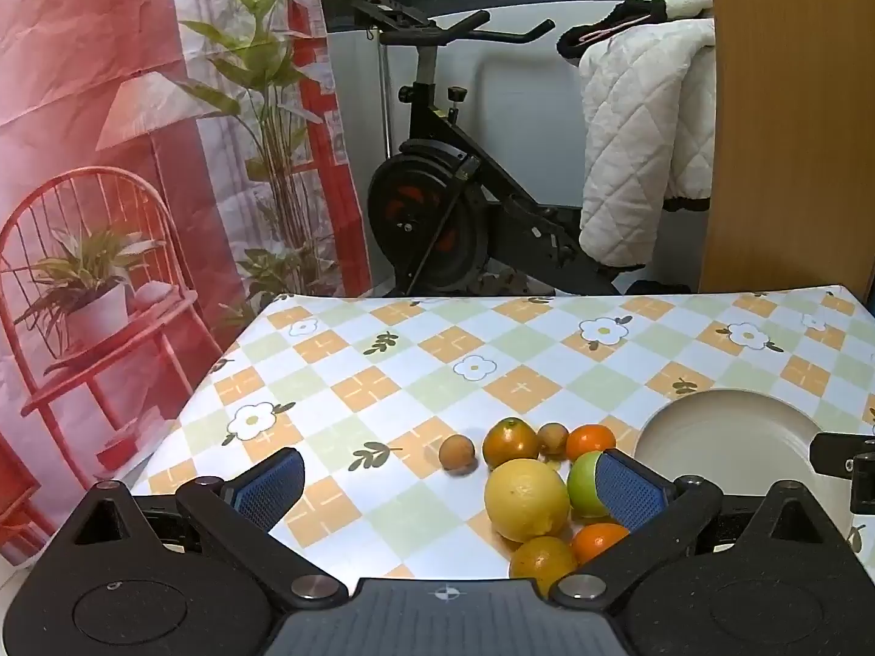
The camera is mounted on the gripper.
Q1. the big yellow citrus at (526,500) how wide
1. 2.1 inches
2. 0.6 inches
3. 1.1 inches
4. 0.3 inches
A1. 1

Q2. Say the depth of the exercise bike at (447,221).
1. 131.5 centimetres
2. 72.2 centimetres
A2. 1

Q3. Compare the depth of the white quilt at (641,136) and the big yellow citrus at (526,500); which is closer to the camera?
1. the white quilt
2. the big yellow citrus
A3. 2

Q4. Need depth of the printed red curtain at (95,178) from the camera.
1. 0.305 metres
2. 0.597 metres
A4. 2

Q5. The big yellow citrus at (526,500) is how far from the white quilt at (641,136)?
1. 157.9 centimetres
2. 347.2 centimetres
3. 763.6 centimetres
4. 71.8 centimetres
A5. 4

